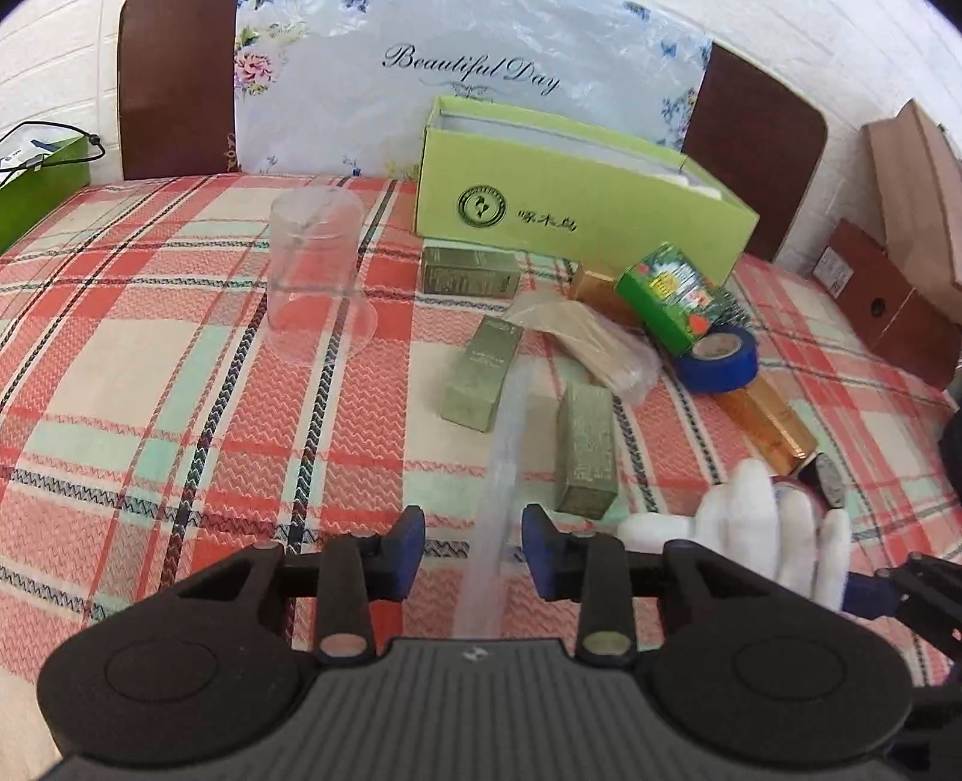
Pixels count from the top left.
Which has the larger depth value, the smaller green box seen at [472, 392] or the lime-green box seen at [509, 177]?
lime-green box

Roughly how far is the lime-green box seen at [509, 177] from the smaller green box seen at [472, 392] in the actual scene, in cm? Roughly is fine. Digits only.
18

